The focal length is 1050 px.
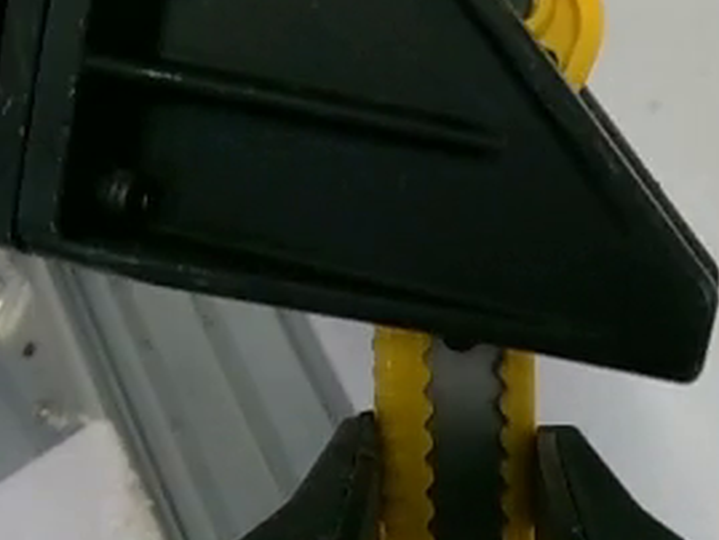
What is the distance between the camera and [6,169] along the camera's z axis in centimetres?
13.0

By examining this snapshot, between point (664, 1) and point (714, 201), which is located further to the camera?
point (664, 1)

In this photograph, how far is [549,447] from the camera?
13.0 cm

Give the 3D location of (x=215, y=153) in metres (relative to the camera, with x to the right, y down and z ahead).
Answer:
(-0.017, -0.014, 0.131)

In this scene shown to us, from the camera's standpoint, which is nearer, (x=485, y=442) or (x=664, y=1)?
(x=485, y=442)

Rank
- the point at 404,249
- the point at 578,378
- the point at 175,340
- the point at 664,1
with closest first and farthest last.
the point at 404,249 < the point at 578,378 < the point at 664,1 < the point at 175,340

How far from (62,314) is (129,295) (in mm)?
28

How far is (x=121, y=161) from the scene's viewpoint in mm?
132

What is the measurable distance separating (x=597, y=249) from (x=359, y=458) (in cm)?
3.9

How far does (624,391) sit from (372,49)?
0.240 m

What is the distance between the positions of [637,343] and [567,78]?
0.034 m

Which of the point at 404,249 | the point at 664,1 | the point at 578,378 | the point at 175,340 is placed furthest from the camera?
the point at 175,340

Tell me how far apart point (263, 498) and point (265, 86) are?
0.950ft

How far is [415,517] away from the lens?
0.142 metres

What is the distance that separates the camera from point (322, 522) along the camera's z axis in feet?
0.346

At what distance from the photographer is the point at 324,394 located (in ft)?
1.293

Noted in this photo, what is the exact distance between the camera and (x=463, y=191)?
127 mm

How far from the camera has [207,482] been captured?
408mm

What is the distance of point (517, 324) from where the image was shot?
126 millimetres

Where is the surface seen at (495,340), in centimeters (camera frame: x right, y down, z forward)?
(1.7, 0.9, 12.7)

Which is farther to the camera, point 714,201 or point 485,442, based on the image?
point 714,201

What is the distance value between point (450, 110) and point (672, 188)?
250 millimetres

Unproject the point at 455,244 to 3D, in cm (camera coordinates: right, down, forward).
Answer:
(1.2, -0.3, 12.7)
